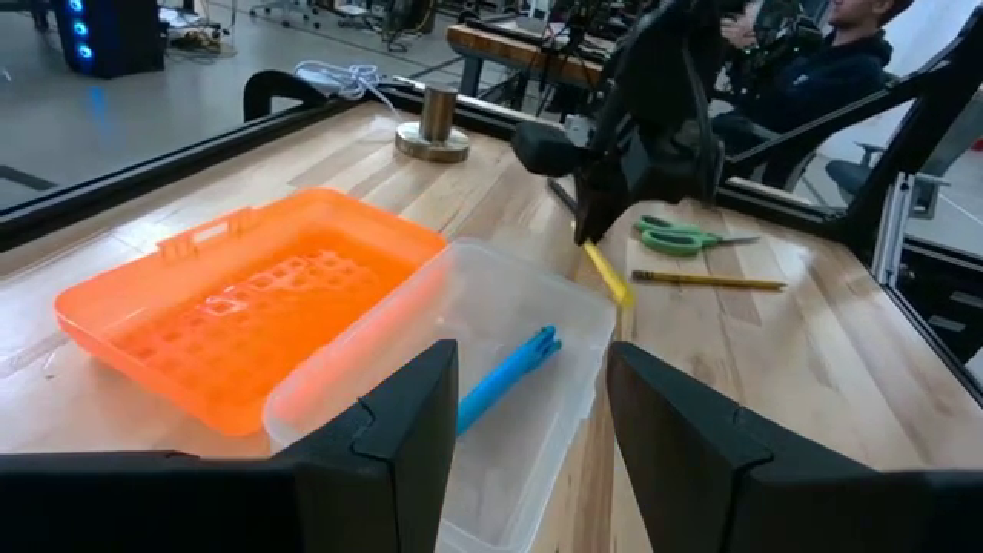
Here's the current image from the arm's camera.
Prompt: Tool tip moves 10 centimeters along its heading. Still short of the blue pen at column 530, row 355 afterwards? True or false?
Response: true

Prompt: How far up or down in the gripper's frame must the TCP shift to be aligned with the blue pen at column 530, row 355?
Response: down: 10.2 centimeters

